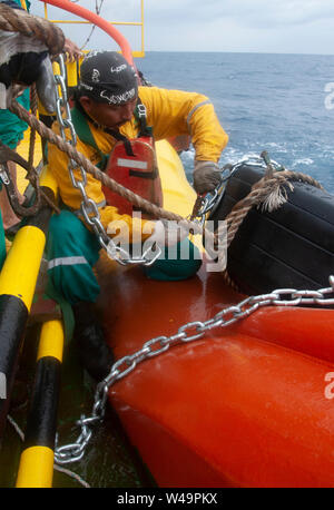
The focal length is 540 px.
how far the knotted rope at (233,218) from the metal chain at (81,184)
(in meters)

Best guess: 0.52 meters.

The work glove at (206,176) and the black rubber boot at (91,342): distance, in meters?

Roughly 0.76 meters in a straight line.

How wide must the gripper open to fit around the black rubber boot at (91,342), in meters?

roughly 0.10 meters

